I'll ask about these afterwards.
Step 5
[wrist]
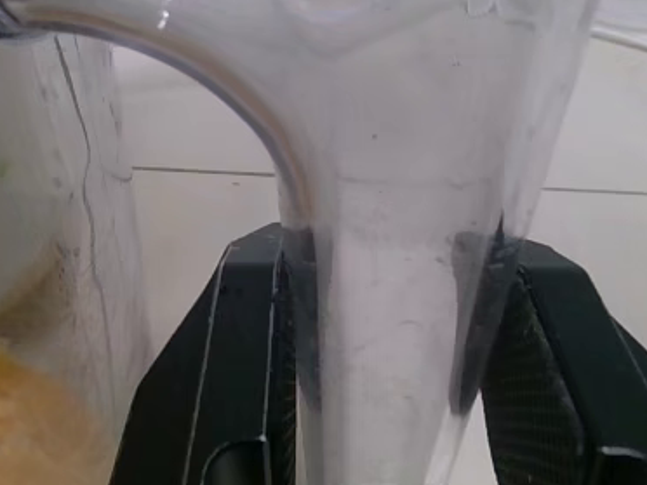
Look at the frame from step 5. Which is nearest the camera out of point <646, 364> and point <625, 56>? point <646, 364>
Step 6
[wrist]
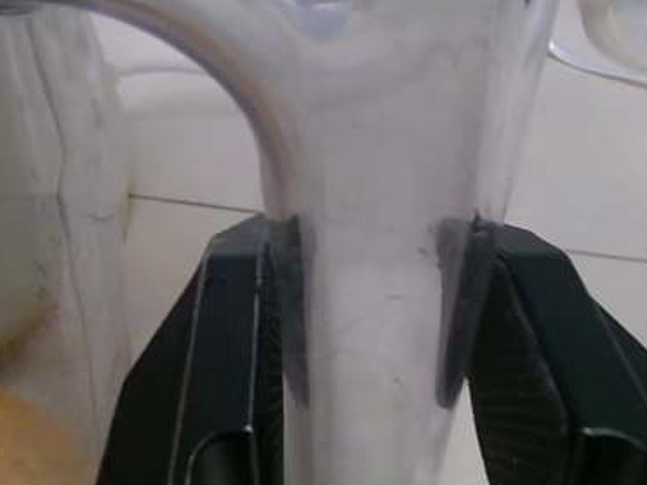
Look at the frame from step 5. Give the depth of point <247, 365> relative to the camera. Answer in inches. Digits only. 2.6
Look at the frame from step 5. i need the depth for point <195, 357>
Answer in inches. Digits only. 2.6
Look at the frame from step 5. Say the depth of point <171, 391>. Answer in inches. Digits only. 2.5
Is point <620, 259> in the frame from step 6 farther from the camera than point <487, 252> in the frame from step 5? yep
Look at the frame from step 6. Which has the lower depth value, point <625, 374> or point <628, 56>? point <625, 374>
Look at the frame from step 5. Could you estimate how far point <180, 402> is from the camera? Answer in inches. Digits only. 2.4
